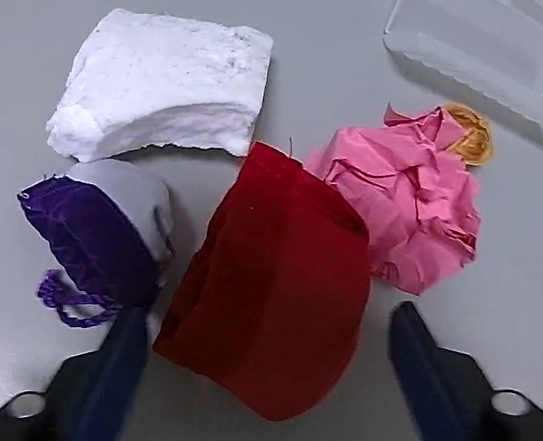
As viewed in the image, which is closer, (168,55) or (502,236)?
(168,55)

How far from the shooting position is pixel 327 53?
206mm

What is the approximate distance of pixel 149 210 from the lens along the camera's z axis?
0.453ft

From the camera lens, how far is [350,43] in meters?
0.213

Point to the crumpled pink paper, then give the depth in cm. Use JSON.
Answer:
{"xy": [404, 200], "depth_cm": 14.4}

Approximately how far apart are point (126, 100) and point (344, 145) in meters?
0.070

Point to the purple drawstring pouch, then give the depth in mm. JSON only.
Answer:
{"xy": [97, 234], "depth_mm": 118}

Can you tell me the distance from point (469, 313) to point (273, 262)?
11.5 centimetres

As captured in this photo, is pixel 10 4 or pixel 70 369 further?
pixel 10 4

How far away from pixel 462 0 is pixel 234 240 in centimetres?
23.8

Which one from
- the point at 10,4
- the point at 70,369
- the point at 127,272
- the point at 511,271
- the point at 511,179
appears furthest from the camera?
the point at 511,179

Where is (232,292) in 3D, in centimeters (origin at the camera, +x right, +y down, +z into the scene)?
(-0.9, 1.6, 10.3)

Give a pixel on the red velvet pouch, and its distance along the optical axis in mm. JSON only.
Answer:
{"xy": [278, 282], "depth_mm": 105}

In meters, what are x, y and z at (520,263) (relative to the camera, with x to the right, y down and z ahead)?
(0.119, 0.022, 0.198)

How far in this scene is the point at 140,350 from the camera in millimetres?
107

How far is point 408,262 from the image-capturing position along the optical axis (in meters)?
0.143

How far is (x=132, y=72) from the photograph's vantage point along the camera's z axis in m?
0.142

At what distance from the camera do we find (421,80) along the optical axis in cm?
21.9

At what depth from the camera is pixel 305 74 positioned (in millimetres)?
197
